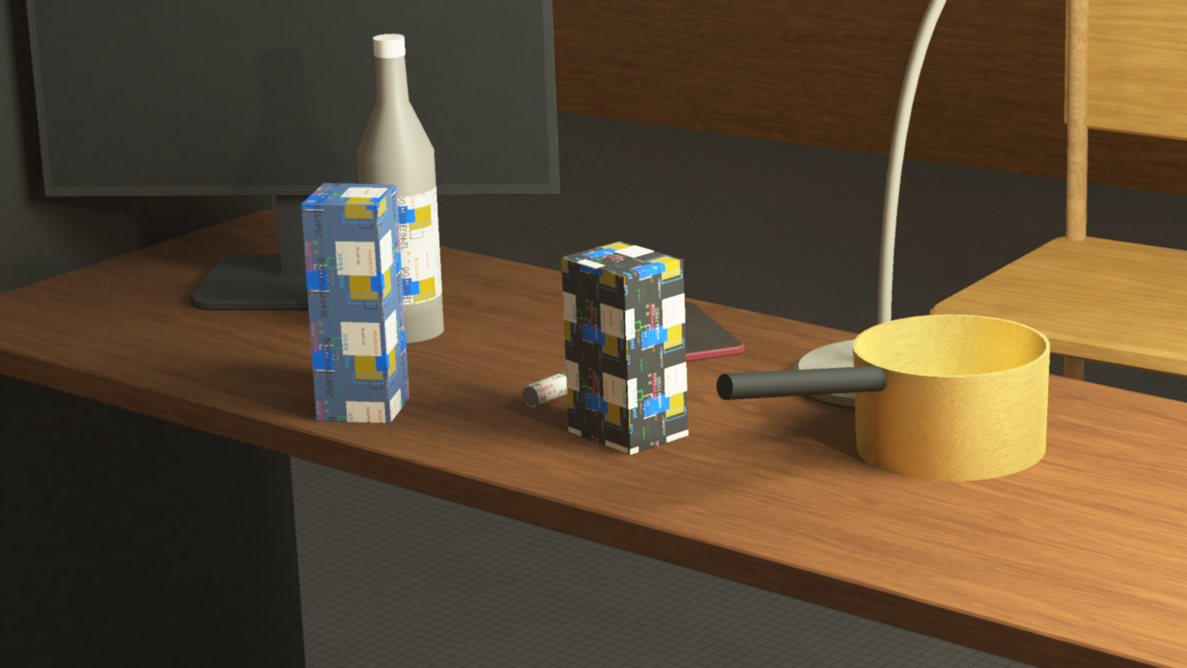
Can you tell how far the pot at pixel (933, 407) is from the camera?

Depth: 2.5 metres.

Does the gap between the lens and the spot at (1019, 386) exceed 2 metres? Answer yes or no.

Yes.

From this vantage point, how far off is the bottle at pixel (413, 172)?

Depth: 2.9 metres.

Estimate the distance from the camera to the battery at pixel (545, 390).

I'd say 2.7 metres.

